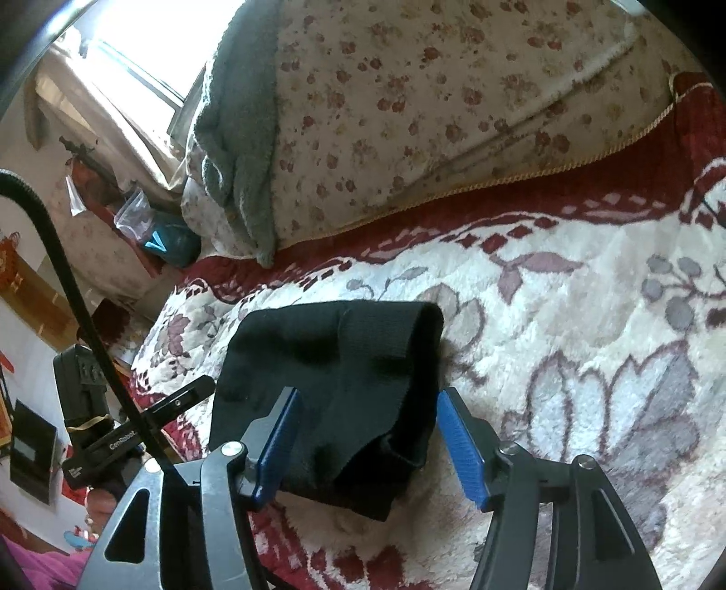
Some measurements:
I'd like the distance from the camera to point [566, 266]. I'd estimate 172 millimetres.
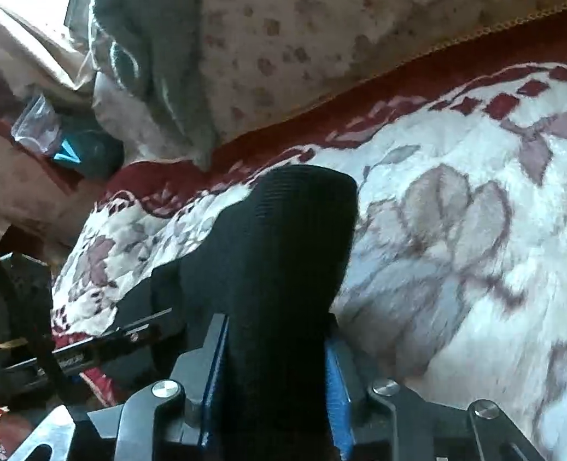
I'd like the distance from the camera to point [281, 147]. I'd estimate 437 millimetres.
